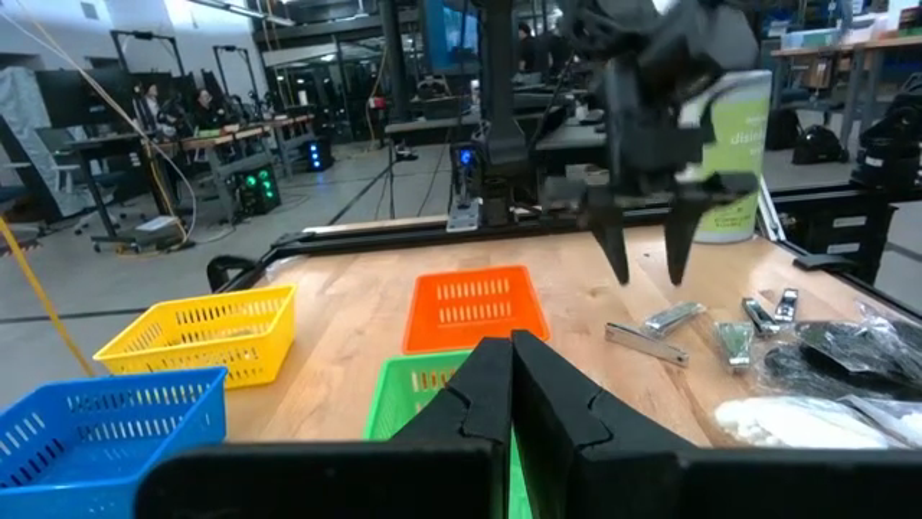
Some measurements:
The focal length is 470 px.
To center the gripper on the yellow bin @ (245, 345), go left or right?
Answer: Left.
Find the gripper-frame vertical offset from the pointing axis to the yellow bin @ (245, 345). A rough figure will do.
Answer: Down by 0.15 m.
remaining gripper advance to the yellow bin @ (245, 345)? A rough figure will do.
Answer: Approx. 0.26 m.
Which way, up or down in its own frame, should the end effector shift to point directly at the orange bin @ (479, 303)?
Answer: Down.
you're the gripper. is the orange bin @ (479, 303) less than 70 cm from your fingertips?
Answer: Yes.
